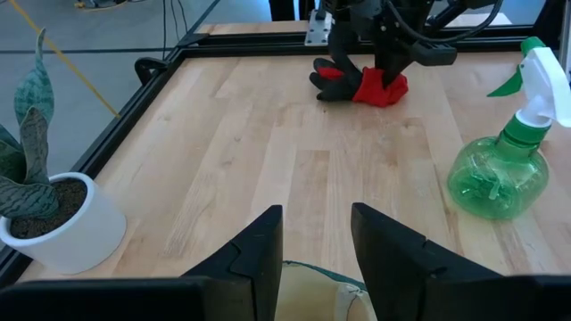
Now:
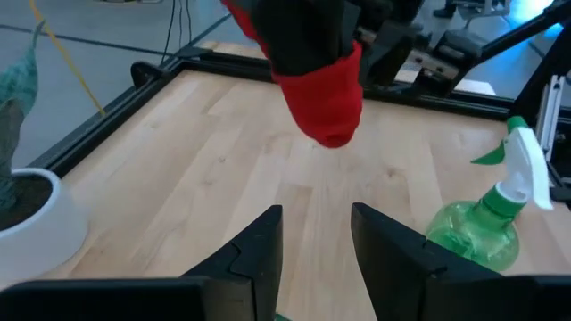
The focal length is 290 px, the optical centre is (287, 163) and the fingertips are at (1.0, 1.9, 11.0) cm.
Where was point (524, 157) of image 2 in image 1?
[542, 78]
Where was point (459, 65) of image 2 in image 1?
[465, 2]
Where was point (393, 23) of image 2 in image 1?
out of view
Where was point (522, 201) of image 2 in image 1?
[546, 124]
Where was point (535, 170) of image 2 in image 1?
[557, 90]
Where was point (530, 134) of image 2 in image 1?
[548, 53]
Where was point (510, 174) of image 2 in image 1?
[530, 99]
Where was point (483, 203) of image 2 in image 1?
[504, 136]
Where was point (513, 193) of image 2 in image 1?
[535, 119]
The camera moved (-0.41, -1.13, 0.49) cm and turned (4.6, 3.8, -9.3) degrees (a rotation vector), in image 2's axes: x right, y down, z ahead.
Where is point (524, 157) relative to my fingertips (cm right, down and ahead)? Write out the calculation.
Match in image 1: (542, 78)
Lens distortion: small
With the camera's turn undone = (542, 78) rotated by (-4.6, -3.8, 9.3) degrees = (514, 144)
Shift in y = 144 - 157 = -13 px
Pixels from centre = 144 - 163 = -19 px
Depth = (focal length * move down - pixels from centre * move ahead) / shift = (290 * (-1.13) - (-19) * 0.49) / (-13) = (-327.7 - (-9.31)) / (-13) = -318.39 / (-13) = 24.5 cm
Right of the camera: about 20.3 cm
Down from the camera: about -0.5 cm
Offset = (right, down, depth) - fingertips = (20.3, -0.5, 24.5) - (1.0, 1.9, 11.0) = (19.3, -2.4, 13.5) cm
Would the fingertips close on that exact spot? no
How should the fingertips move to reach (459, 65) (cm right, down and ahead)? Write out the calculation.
Match in image 1: (465, 2)
Lens distortion: too large to triangulate
Depth: about 24.7 cm
Right of the camera: about 14.9 cm
Down from the camera: about -8.5 cm
Offset = (right, down, depth) - fingertips = (14.9, -8.5, 24.7) - (1.0, 1.9, 11.0) = (13.9, -10.4, 13.7) cm
Would the fingertips close on that exact spot? no
